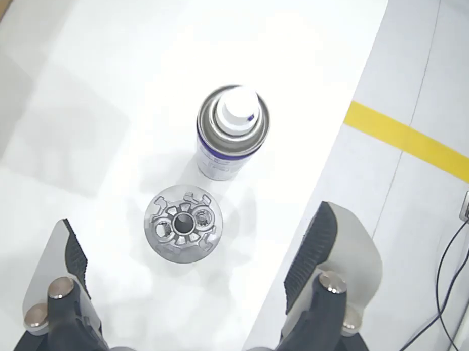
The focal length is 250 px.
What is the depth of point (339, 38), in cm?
24.6
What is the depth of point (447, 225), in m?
0.860
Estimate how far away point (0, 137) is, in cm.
24.2
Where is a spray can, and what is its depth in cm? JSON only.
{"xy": [233, 120], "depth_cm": 12.9}
